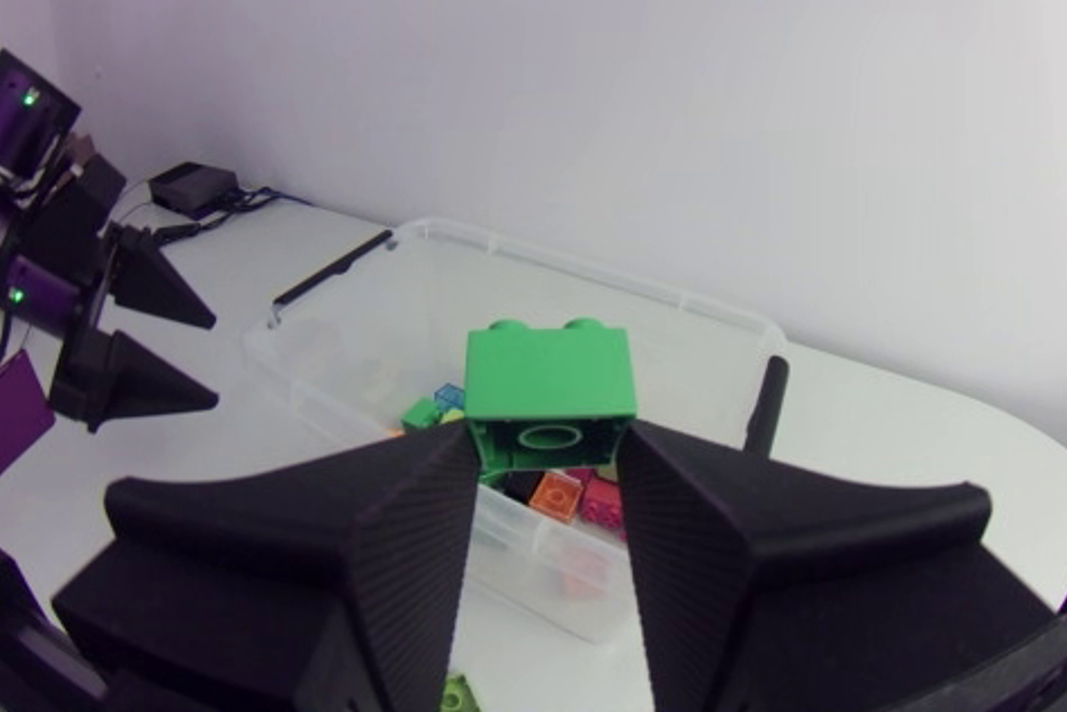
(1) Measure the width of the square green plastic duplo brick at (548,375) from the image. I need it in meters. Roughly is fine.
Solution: 0.03 meters
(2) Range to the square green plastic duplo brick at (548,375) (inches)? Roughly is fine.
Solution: 4 inches
